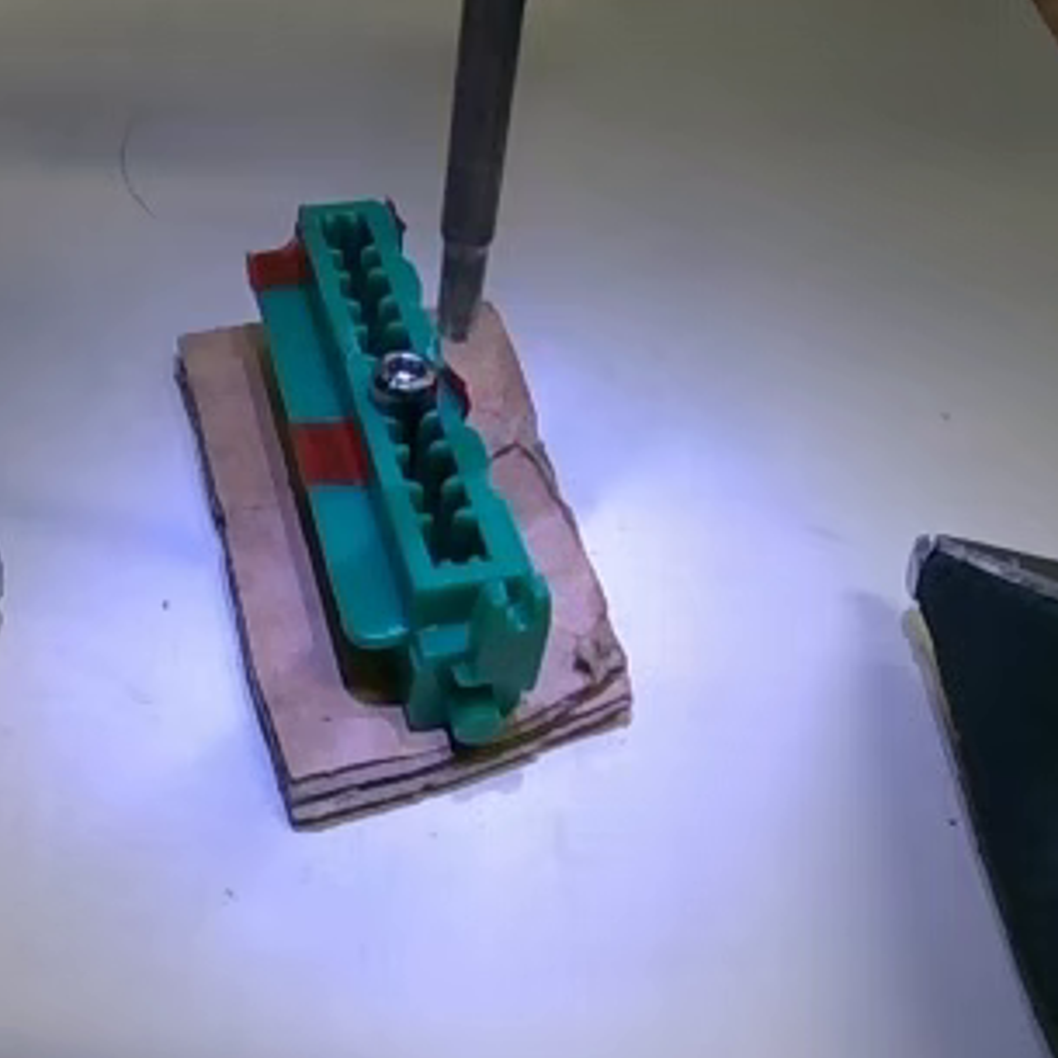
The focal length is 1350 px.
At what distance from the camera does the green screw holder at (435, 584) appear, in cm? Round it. 9 cm
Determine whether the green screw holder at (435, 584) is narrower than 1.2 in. yes
